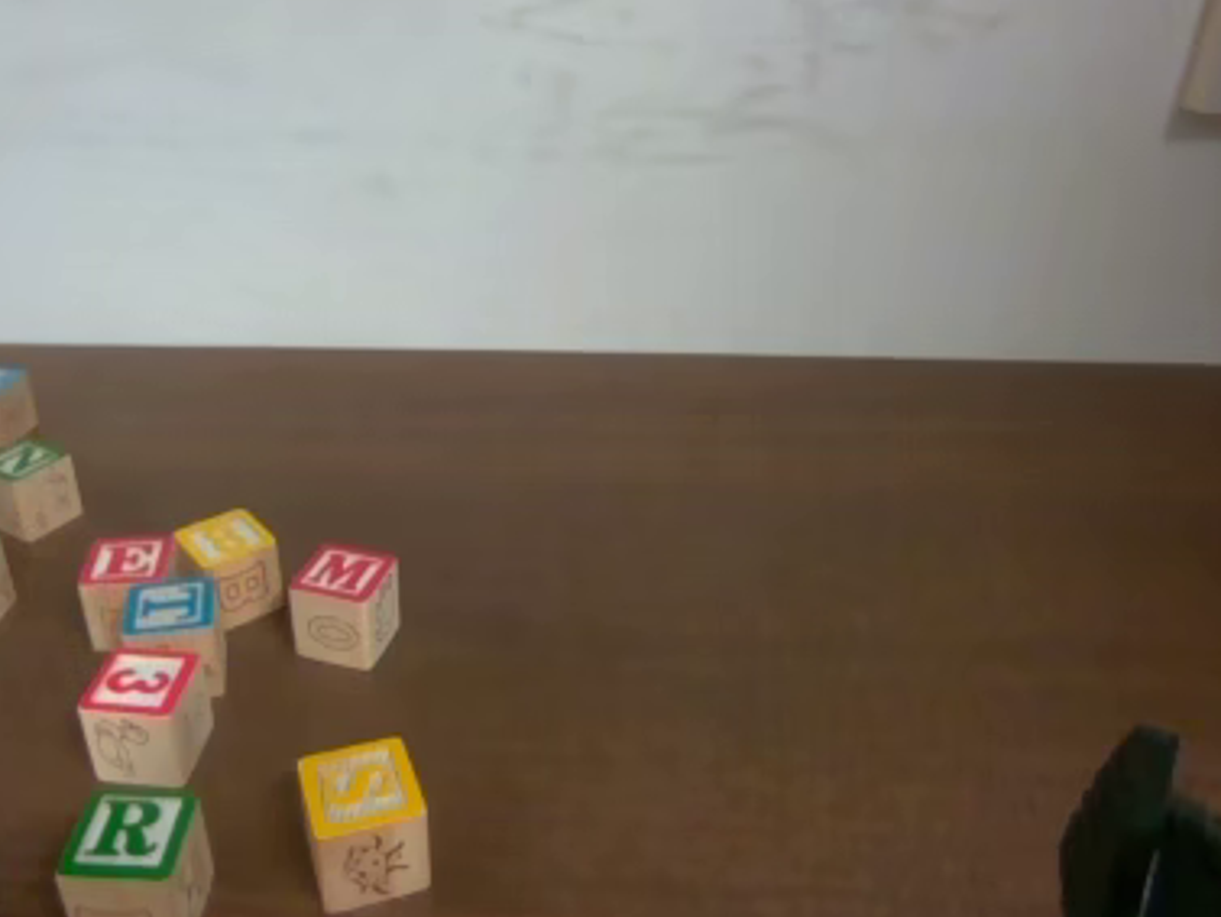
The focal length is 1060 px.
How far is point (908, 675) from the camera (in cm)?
37.1
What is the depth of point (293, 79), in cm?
55.9
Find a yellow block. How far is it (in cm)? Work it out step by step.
Pixel: (361, 785)
Edge pixels: (304, 800), (412, 775)
Span in pixels = sqrt((412 - 304)^2 + (800 - 775)^2) = 111 px
True span: about 3.0 cm
Depth = focal length * true span / span in pixels = 1060 * 3.0 / 111 = 28.6 cm
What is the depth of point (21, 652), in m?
0.39
